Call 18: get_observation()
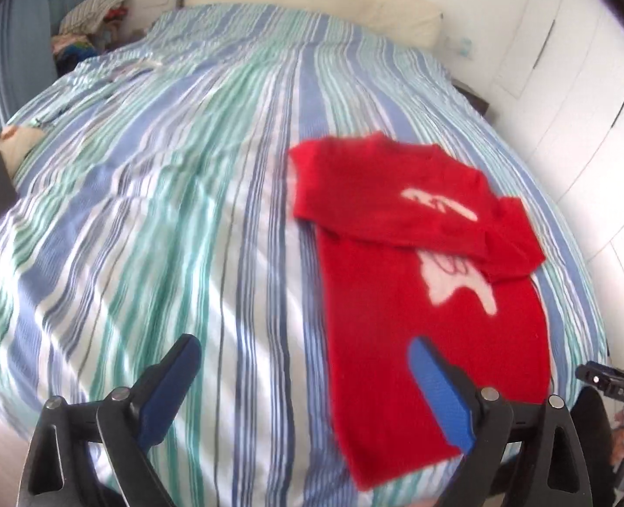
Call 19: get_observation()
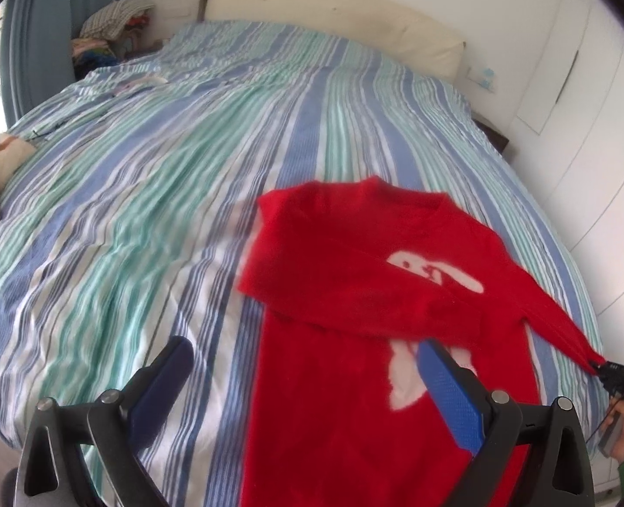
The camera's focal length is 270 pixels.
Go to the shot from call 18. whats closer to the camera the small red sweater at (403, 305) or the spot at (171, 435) the spot at (171, 435)
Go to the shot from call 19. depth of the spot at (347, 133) about 52.0 centimeters
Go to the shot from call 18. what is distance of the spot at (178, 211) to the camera about 26.6 centimeters
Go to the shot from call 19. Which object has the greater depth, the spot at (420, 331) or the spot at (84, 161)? the spot at (84, 161)
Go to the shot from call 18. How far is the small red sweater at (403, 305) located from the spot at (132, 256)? about 27.2 centimeters
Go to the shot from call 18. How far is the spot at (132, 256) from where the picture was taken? about 22.2 centimeters
